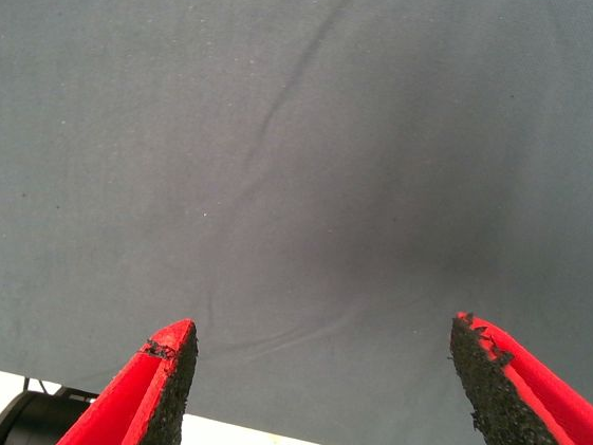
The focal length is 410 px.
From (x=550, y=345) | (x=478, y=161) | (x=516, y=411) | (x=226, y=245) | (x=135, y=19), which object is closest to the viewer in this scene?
(x=516, y=411)

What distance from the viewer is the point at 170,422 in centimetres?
7.3

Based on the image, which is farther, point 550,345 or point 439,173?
point 550,345

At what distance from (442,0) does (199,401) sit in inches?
11.34

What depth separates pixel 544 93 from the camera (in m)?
0.199

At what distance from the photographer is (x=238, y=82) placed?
201 millimetres

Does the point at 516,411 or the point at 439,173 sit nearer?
the point at 516,411

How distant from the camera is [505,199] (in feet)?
0.727

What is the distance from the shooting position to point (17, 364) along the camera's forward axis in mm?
280

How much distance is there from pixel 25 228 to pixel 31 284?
0.130 feet

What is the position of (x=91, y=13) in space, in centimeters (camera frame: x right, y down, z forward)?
(-9.7, -9.9, 18.9)

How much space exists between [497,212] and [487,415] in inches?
6.67

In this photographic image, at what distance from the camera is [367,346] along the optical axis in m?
0.265

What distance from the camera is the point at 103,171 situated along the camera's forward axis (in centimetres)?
22.0

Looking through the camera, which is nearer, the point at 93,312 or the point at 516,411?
the point at 516,411

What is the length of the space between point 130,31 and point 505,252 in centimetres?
23.2

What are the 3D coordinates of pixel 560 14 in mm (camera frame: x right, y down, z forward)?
(121, -96, 185)

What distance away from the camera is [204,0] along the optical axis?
18.6cm

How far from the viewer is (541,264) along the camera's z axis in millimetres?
237

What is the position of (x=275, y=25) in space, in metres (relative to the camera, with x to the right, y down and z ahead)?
(-0.010, -0.093, 0.190)

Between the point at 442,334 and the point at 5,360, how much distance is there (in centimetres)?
29.8

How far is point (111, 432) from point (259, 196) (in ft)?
0.558

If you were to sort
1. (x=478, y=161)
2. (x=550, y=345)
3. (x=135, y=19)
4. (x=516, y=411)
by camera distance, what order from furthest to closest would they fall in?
(x=550, y=345)
(x=478, y=161)
(x=135, y=19)
(x=516, y=411)
